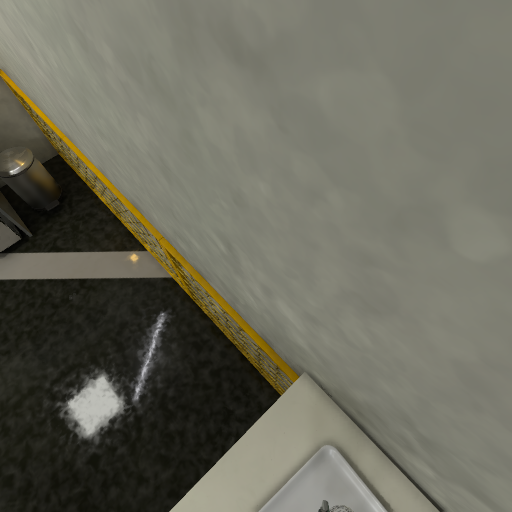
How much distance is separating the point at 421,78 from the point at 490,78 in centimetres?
3.7

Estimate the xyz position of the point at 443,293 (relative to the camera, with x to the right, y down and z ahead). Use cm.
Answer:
(17.1, 3.4, 30.2)

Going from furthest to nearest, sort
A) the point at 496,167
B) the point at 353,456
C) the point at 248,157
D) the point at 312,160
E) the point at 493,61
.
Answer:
the point at 353,456
the point at 248,157
the point at 312,160
the point at 496,167
the point at 493,61

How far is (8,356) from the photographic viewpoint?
73.10 inches

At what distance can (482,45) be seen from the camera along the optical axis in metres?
0.163

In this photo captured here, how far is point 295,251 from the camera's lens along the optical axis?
48.8 centimetres

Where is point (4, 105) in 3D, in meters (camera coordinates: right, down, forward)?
(-1.644, -0.984, 2.167)

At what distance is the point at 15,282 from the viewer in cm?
208.1

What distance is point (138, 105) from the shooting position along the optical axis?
1.944 ft

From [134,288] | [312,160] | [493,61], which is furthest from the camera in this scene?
[134,288]

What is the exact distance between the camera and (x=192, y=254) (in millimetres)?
1153

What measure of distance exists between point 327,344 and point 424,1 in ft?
1.899

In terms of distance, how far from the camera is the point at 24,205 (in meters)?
2.380

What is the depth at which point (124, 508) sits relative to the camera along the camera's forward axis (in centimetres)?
149.9

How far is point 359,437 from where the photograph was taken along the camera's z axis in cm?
88.2

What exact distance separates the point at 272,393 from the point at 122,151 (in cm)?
134.5

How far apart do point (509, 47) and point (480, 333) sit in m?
0.236

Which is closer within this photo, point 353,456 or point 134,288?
point 353,456

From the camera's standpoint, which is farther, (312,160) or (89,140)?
(89,140)

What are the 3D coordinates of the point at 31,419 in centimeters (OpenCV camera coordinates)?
(-114.7, 83.6, 169.5)

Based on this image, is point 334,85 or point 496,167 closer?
point 496,167

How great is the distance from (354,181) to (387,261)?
9.3 centimetres

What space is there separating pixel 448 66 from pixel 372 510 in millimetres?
968
